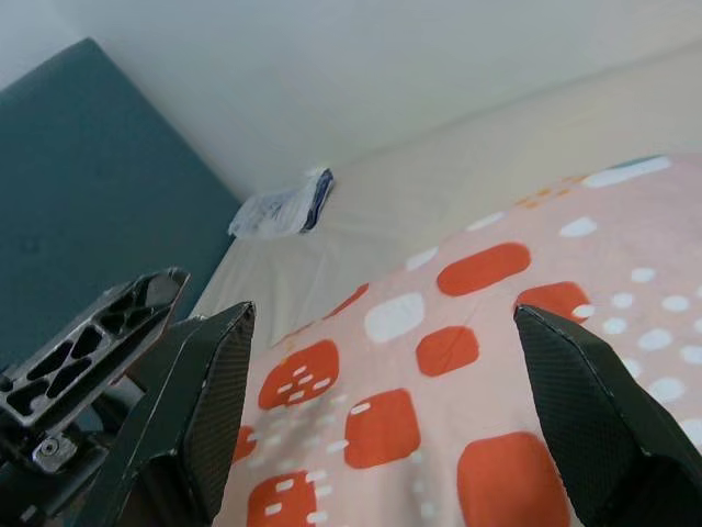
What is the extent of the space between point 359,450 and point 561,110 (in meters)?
0.689

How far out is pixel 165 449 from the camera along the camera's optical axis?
6.3cm

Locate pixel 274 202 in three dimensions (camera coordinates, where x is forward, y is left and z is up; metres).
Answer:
(1.074, 0.188, 0.137)

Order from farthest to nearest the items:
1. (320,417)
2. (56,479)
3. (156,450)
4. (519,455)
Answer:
(320,417), (519,455), (56,479), (156,450)

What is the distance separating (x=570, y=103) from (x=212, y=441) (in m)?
0.840

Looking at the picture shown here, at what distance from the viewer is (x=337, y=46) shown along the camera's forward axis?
82.8 centimetres

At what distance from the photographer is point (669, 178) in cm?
34.7

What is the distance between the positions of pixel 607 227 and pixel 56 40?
1.133 meters

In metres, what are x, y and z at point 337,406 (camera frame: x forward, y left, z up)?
(0.334, 0.012, -0.111)

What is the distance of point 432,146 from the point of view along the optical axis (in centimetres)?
85.7

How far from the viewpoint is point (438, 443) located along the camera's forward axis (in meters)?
0.277

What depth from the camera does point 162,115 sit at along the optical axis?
3.379 feet

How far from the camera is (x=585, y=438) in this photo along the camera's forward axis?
7.9cm

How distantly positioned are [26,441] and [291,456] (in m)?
0.207

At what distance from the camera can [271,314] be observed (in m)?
0.801

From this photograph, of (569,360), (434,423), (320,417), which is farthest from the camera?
(320,417)

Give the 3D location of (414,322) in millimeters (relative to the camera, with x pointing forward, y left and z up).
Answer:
(348, -48, -49)

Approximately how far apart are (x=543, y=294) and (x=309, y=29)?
0.714m

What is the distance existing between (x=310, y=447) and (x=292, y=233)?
2.162 feet

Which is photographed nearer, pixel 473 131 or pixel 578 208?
pixel 578 208

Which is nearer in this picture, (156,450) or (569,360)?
(156,450)

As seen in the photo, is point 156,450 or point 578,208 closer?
point 156,450

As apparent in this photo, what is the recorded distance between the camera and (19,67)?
947 millimetres
